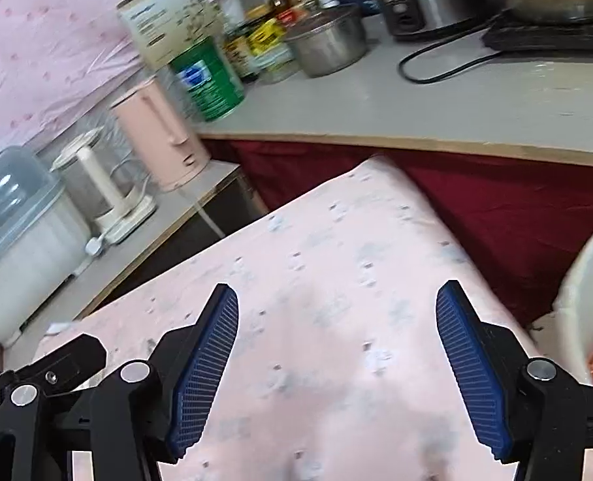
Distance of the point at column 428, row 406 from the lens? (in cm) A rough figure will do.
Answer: Approximately 25 centimetres.
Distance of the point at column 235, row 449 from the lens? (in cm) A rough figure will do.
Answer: Approximately 31 centimetres.
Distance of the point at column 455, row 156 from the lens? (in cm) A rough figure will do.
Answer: Approximately 46 centimetres.
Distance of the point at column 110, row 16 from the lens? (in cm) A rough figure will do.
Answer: Approximately 86 centimetres.
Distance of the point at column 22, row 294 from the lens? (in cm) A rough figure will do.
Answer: Approximately 72 centimetres.
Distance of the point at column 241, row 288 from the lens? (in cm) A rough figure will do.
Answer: Approximately 46 centimetres.
